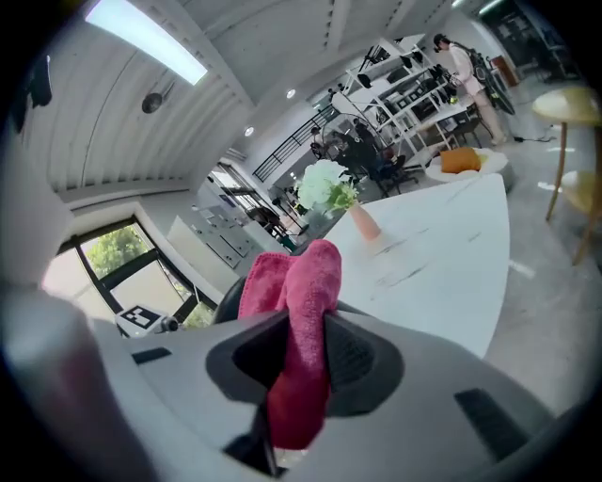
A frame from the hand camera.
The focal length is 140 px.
Point to the cloth. Write n/a for anything that's not in the picture.
Answer: (304, 310)
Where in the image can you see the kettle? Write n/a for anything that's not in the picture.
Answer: n/a
How much distance separates the camera from the surface at (244, 256), in centimetres? No need to be exact. Spell it out.
Answer: One hundred seventy-nine centimetres
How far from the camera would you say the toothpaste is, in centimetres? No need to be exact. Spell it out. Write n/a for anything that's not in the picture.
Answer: n/a
